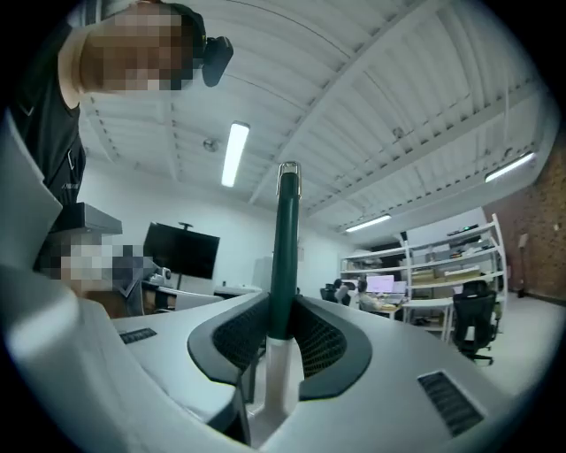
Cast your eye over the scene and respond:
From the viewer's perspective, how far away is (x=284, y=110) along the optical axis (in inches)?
85.79

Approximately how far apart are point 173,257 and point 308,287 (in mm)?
4919

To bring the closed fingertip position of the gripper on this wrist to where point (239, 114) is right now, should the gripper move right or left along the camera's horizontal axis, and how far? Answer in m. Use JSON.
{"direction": "left", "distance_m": 0.857}

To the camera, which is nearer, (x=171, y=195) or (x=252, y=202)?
(x=171, y=195)

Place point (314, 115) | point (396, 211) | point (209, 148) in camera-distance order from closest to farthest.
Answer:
point (314, 115)
point (209, 148)
point (396, 211)

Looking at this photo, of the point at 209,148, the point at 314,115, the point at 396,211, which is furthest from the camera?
the point at 396,211

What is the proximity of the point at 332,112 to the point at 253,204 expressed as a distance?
419.2cm

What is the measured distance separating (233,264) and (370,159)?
16.936 ft

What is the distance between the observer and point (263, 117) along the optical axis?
2355 millimetres

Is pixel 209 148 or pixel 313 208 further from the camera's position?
pixel 313 208

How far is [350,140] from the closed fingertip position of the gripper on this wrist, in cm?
367.4

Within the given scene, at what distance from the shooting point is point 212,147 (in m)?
3.047

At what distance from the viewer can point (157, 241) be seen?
260.4 centimetres

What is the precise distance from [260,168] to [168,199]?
326.3 centimetres

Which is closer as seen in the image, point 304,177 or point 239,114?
point 239,114

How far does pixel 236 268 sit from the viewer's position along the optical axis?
424.7cm

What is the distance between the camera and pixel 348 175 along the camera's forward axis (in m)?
3.653

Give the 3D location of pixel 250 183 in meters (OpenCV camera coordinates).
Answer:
(-1.012, -1.566, 4.506)

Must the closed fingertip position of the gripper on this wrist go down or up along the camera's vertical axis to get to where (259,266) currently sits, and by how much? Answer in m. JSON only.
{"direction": "down", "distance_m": 1.176}

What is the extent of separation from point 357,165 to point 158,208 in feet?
20.349

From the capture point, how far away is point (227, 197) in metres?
4.907

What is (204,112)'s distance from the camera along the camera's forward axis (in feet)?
7.154

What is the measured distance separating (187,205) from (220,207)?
46.45 inches

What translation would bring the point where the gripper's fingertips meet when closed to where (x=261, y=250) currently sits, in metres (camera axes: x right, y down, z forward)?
(-0.675, 0.806, 4.829)

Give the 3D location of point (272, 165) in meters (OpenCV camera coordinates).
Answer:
(-0.179, -1.704, 3.397)

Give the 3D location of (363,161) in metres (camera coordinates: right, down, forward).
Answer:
(2.301, -1.815, 3.058)

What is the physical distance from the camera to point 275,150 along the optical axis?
125.72 inches
